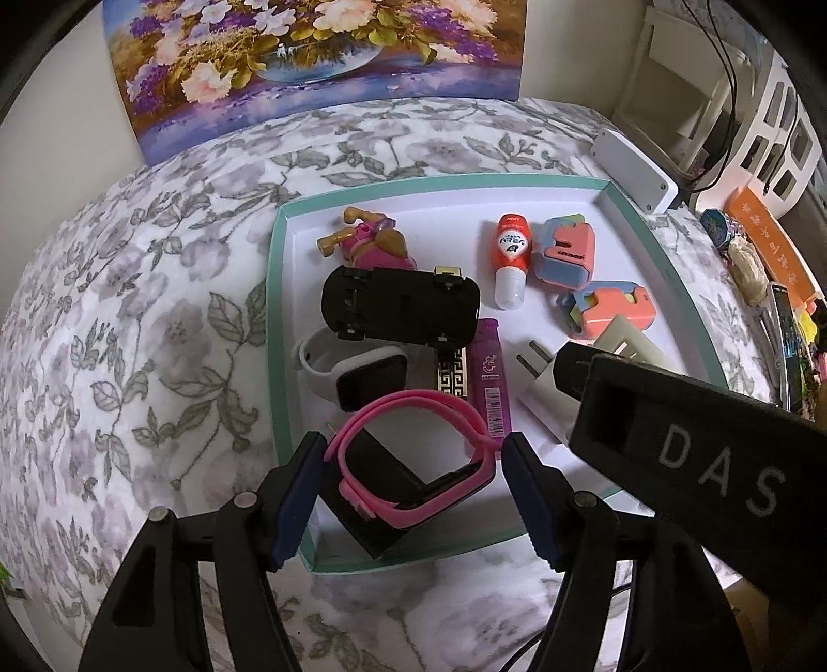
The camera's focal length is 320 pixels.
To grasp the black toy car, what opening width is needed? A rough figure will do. 0.03 meters
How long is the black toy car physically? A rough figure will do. 0.08 meters
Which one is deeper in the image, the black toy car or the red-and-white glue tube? the red-and-white glue tube
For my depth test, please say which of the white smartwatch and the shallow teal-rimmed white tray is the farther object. the shallow teal-rimmed white tray
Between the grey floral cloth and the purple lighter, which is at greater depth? the grey floral cloth
